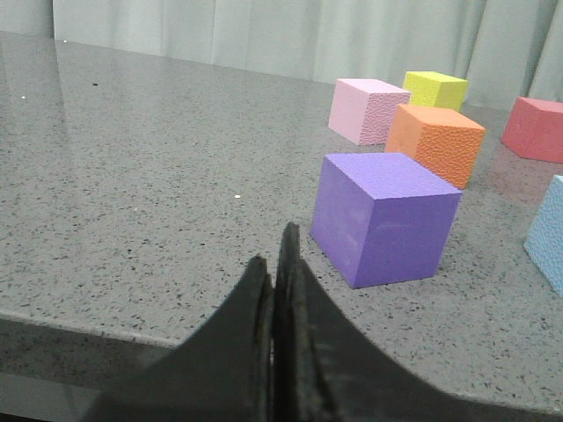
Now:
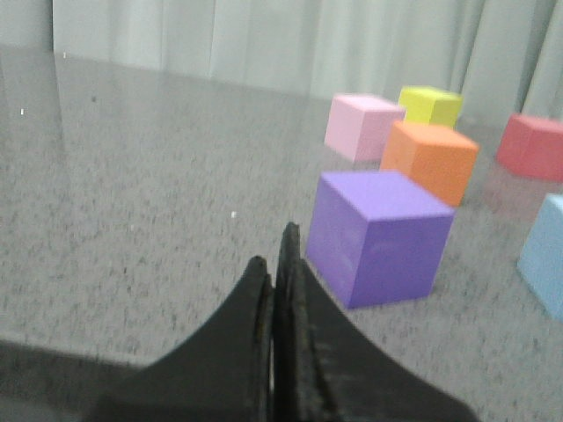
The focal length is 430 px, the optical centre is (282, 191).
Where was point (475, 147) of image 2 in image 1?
[481, 129]
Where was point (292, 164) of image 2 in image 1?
[296, 148]
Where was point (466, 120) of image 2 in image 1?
[472, 103]
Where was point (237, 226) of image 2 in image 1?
[240, 208]
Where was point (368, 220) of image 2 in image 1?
[373, 199]
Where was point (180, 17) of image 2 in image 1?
[181, 1]
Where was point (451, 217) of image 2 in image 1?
[458, 198]
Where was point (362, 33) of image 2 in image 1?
[366, 16]
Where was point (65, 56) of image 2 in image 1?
[66, 42]
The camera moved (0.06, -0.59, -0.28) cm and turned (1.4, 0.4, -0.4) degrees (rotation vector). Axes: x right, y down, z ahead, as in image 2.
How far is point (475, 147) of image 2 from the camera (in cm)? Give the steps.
Match in image 1: (481, 129)
Lens distortion: small
Corrected for the turn = (481, 129) rotated by (-1.4, -0.4, 0.4) degrees = (477, 141)
Disparity in y = 141 − 147 = -6 px, too small to triangulate
Estimated depth ≈ 38.7 cm
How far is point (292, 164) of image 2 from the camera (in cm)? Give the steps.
Match in image 1: (296, 148)
Lens distortion: small
Corrected for the turn = (296, 148) rotated by (-1.4, -0.4, 0.4) degrees = (293, 159)
Disparity in y = 159 − 164 = -5 px, too small to triangulate
Estimated depth ≈ 45.3 cm
